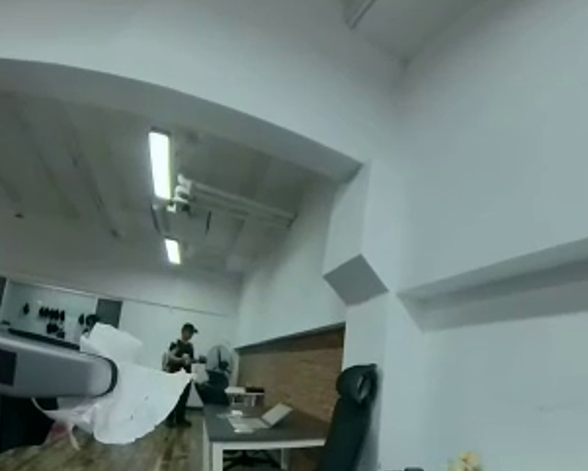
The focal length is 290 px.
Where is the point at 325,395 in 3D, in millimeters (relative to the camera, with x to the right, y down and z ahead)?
(167, 1111, 1897)

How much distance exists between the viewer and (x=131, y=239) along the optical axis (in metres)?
6.151

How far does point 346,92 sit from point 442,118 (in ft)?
1.860

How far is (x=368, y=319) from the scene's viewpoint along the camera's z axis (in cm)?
126.6

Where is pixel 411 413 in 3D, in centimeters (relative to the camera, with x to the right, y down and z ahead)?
(44.0, 70.7, 97.4)

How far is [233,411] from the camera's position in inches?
77.53

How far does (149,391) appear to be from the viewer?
7.16 inches

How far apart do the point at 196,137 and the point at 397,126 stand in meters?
2.102

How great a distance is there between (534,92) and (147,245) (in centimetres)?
672.8

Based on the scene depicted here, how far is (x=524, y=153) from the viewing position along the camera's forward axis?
754 millimetres

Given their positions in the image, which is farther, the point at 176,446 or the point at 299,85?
the point at 176,446

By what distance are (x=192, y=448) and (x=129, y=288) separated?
376.1 centimetres

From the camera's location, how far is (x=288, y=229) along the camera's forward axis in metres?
3.686

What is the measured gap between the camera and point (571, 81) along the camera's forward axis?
65.6 centimetres

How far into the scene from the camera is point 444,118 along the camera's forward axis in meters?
1.255

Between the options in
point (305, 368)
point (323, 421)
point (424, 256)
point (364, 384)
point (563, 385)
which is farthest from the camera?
point (305, 368)

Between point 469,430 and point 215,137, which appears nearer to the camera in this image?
point 469,430

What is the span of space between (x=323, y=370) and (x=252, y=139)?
1.562 metres

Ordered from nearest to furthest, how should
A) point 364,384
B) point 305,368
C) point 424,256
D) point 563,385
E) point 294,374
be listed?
point 563,385 → point 364,384 → point 424,256 → point 305,368 → point 294,374

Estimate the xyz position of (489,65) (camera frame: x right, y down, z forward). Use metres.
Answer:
(0.740, -0.789, 1.072)

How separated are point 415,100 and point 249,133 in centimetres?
89.9

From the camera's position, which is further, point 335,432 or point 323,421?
point 323,421

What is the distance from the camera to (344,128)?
1530mm
